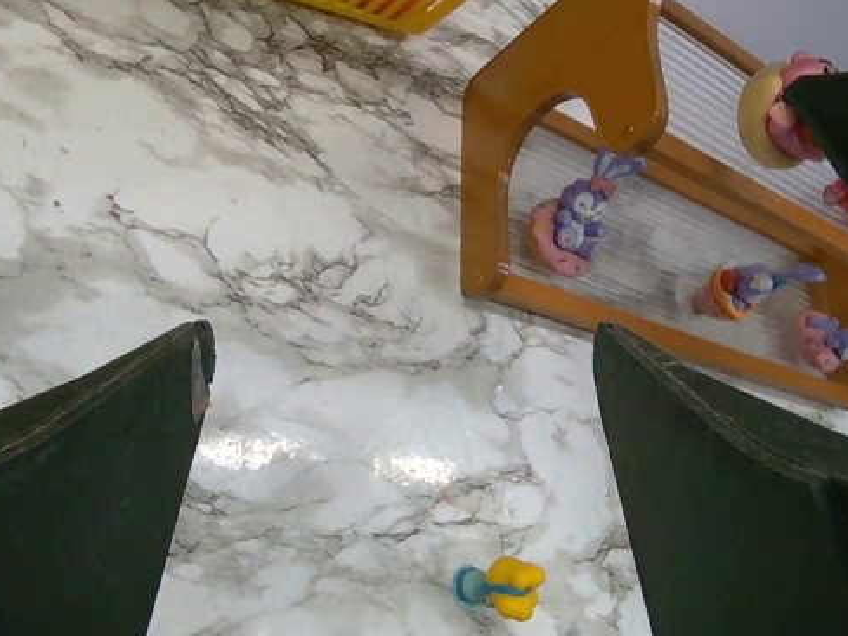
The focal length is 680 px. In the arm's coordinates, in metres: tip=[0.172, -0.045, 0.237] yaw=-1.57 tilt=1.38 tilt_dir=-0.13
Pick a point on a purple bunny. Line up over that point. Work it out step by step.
Purple bunny: pixel (585, 200)
Going straight down, the gripper lands at: (143, 478)
Gap right in the image ≈ 0.249 m
Gap up in the image ≈ 0.202 m
Image right, in the arm's axes = (cos(yaw), sin(yaw)) = (cos(-1.57), sin(-1.57)) = (0.001, -1.000)
Image up, in the arm's axes = (-sin(yaw), cos(yaw)) = (1.000, 0.001)
Move = gap right × image right + gap up × image up = 0.249 × (0.001, -1.000) + 0.202 × (1.000, 0.001) = (0.202, -0.249) m
New position = tip + move = (0.172, -0.045) + (0.202, -0.249) = (0.374, -0.294) m
Length of the move = √(0.202² + (-0.249)²) = 0.321 m
Already lined up (within 0.02 m)? 0.321 ≥ 0.02, so no
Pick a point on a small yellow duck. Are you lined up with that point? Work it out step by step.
Small yellow duck: pixel (512, 581)
Going straight down, the gripper lands at: (143, 478)
Gap right in the image ≈ 0.182 m
Gap up in the image ≈ -0.043 m
Image right, in the arm's axes = (cos(yaw), sin(yaw)) = (cos(-1.57), sin(-1.57)) = (0.001, -1.000)
Image up, in the arm's axes = (-sin(yaw), cos(yaw)) = (1.000, 0.001)
Move = gap right × image right + gap up × image up = 0.182 × (0.001, -1.000) + (-0.043) × (1.000, 0.001) = (-0.043, -0.182) m
New position = tip + move = (0.172, -0.045) + (-0.043, -0.182) = (0.129, -0.227) m
Length of the move = √((-0.043)² + (-0.182)²) = 0.187 m
Lined up (within 0.02 m)? 0.187 ≥ 0.02, so no
